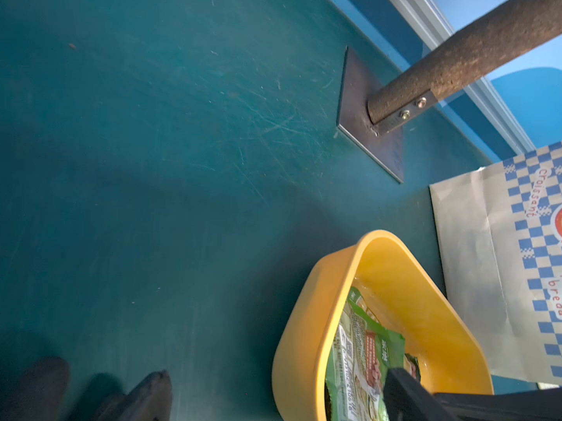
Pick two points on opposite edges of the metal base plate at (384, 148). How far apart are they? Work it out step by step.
True size ~ 14.3 cm
Edge pixels: (344, 71), (392, 176)
Size in the image = sqrt((392 - 344)**2 + (176 - 71)**2) = 115 px
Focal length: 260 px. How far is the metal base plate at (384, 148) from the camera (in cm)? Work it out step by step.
Depth = focal length * true size / size in the image = 260 * 14.3 / 115 = 32.3 cm
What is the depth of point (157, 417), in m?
0.081
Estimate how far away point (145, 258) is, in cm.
16.1
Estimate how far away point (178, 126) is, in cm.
19.0
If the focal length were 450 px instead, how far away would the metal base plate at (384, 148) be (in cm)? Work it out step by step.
Depth = focal length * true size / size in the image = 450 * 14.3 / 115 = 56.0 cm
